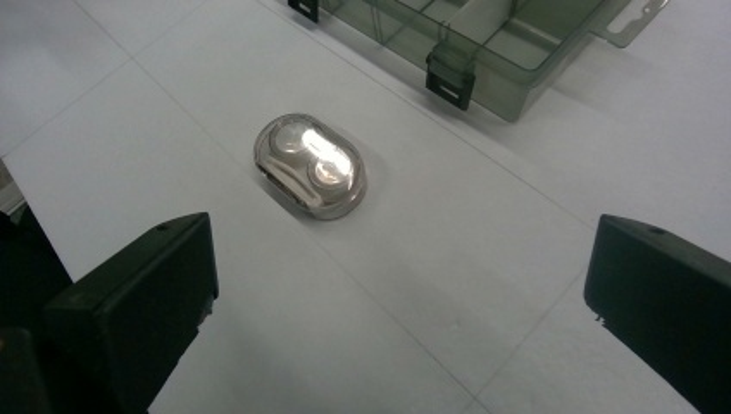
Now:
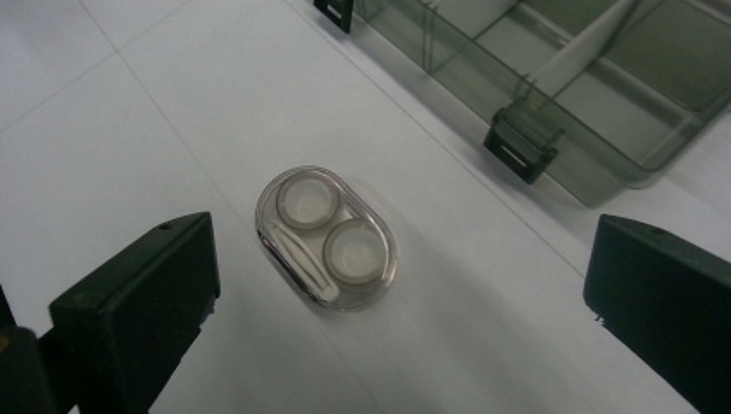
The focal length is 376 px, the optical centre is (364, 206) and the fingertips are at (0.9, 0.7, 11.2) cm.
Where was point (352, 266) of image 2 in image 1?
[332, 178]
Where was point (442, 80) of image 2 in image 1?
[391, 46]
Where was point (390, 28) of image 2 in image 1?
[350, 16]
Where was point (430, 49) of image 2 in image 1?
[378, 23]
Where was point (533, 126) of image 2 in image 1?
[453, 58]
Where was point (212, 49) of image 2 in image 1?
[211, 47]
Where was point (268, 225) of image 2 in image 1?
[264, 160]
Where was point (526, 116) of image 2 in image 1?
[448, 51]
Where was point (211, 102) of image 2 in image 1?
[212, 86]
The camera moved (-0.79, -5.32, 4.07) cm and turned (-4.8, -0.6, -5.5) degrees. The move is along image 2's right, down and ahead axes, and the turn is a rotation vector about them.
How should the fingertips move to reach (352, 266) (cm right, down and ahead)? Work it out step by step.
Same point in image 1: (332, 178)
Lens distortion: small
With the camera's turn undone = (332, 178) rotated by (4.8, 0.6, 5.5) degrees = (340, 143)
Disparity in y = 143 - 266 = -123 px
Pixels from centre = 143 - 206 = -63 px
Depth = (focal length × move down - pixels from centre × move ahead) / disparity = (376 × (-5.32) - (-63) × 4.07) / (-123) = (-2000.32 - (-256.41)) / (-123) = -1743.91 / (-123) = 14.2 cm
Right of the camera = (x - centre x) × depth / focal length = (352 - 364) × 14.2 / 376 = -0.5 cm
Down from the camera = (y - centre y) × depth / focal length = (266 - 206) × 14.2 / 376 = 2.3 cm
From the fingertips = (right, down, depth) - fingertips = (-0.5, 2.3, 14.2) - (0.9, 0.7, 11.2) = (-1.4, 1.6, 3.0) cm
Is that point where the fingertips would close? no
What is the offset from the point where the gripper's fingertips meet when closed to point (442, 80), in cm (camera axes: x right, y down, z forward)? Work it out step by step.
Same point in image 1: (391, 46)
Lens distortion: small
With the camera's turn undone = (391, 46) rotated by (4.8, 0.6, 5.5) degrees = (414, 11)
Disparity in y = 11 - 80 = -69 px
Pixels from centre = 11 - 206 = -195 px
Depth = (focal length × move down - pixels from centre × move ahead) / disparity = (376 × (-5.32) - (-195) × 4.07) / (-69) = (-2000.32 - (-793.65)) / (-69) = -1206.67 / (-69) = 17.5 cm
Right of the camera = (x - centre x) × depth / focal length = (442 - 364) × 17.5 / 376 = 3.6 cm
Down from the camera = (y - centre y) × depth / focal length = (80 - 206) × 17.5 / 376 = -5.9 cm
From the fingertips = (right, down, depth) - fingertips = (3.6, -5.9, 17.5) - (0.9, 0.7, 11.2) = (2.7, -6.6, 6.3) cm
Is that point where the fingertips would close? no
